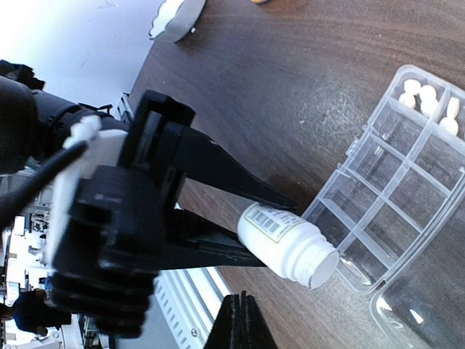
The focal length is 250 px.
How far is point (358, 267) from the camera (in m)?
0.133
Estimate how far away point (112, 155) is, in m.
0.105
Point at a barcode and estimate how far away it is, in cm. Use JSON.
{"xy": [262, 219], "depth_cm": 13.1}
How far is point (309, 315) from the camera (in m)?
0.149
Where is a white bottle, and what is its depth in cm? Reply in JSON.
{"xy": [293, 247], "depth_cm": 11.4}
